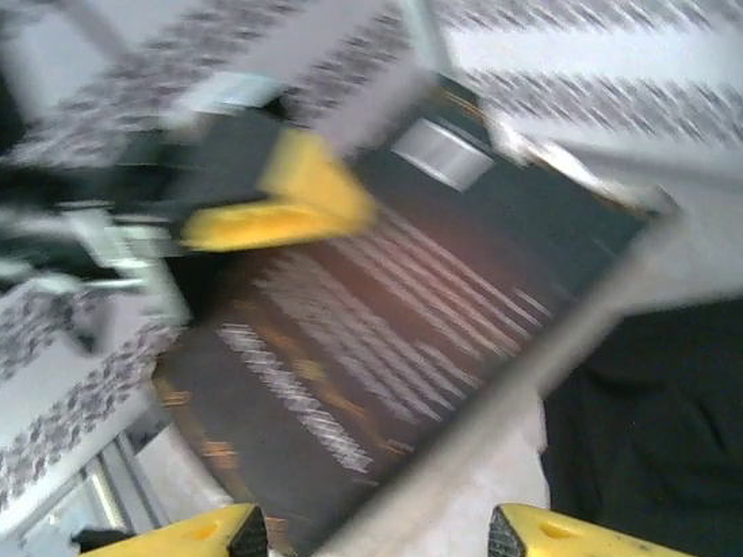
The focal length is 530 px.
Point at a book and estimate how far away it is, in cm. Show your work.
Position in the image: (402, 325)
Endpoints: (209, 470), (538, 165)
Apparent size = sqrt((538 - 209)^2 + (470 - 165)^2) = 449 px
True size ≈ 18.4 cm
Distance from the camera = focal length * true size / apparent size = 530 * 18.4 / 449 = 21.7 cm
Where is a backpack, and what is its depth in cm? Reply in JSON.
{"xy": [700, 406], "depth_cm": 36.3}
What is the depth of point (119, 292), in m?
0.236
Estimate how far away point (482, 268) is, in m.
0.212
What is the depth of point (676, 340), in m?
0.409
